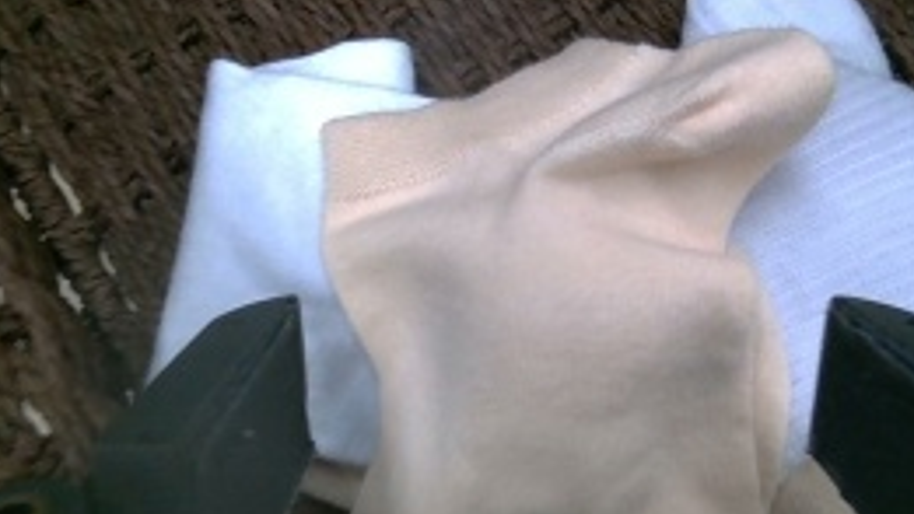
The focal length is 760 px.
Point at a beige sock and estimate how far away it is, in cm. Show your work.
Location: (558, 305)
Endpoints: (346, 310), (763, 292)
Size in pixels = √((763 - 346)² + (310 - 292)²) = 417 px
Real size ≈ 7.5 cm
Distance = focal length × real size / size in pixels = 760 × 7.5 / 417 = 13.7 cm
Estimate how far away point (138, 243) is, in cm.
17.6
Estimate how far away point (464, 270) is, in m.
0.13
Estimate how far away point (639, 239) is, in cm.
12.9
